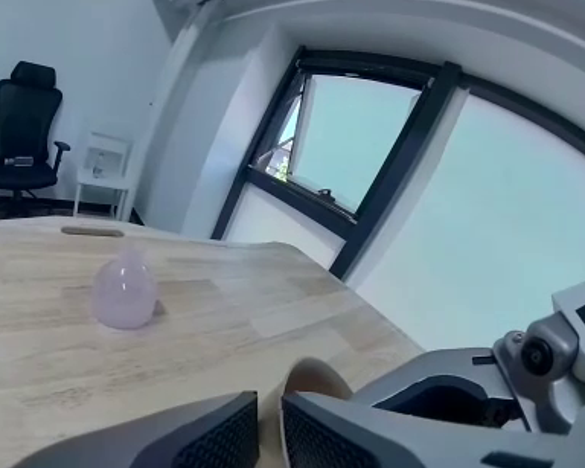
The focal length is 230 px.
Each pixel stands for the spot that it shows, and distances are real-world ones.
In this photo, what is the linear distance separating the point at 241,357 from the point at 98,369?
6.60 inches

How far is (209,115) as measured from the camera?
4.627ft

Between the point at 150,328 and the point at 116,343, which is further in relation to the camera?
the point at 150,328

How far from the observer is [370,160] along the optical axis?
124.7 cm

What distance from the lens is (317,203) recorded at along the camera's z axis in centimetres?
122.5

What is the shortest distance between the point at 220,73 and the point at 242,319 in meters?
1.697

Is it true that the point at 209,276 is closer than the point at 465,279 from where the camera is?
Yes

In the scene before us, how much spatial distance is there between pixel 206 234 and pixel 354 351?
1437 millimetres

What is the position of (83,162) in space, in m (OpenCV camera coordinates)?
(-1.751, -0.705, 1.534)

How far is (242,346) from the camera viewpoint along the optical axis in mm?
278

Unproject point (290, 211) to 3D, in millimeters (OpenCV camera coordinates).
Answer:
(-13, -134, 1359)

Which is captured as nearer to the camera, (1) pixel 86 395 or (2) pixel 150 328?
(1) pixel 86 395

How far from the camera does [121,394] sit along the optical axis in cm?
14.0

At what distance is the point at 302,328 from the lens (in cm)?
39.4

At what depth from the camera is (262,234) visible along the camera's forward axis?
4.813 feet

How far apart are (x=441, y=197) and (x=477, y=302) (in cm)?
46.7

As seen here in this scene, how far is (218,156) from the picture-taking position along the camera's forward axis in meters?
1.406
